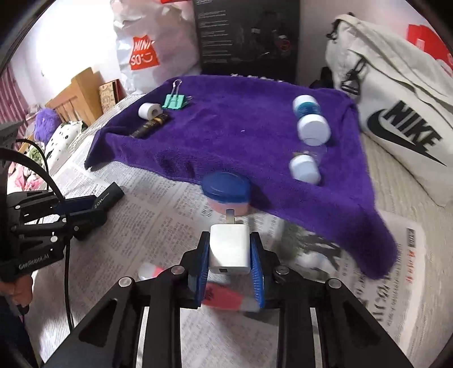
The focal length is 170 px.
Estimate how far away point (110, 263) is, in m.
0.12
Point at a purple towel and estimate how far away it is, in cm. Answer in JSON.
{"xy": [238, 124], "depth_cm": 21.4}
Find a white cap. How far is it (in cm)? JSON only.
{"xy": [312, 125], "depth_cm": 16.3}
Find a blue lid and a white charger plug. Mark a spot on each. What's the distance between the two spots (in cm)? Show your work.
Blue lid: pixel (220, 187), depth ≈ 12.0 cm
White charger plug: pixel (230, 238), depth ≈ 10.9 cm
Difference across the image ≈ 3.4 cm
Depth difference = 12.0 - 10.9 = 1.1 cm
Distance = sqrt(difference across the image^2 + depth difference^2) = sqrt(3.4^2 + 1.1^2) = 3.6 cm
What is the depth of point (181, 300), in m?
0.07
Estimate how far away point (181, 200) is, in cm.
15.6
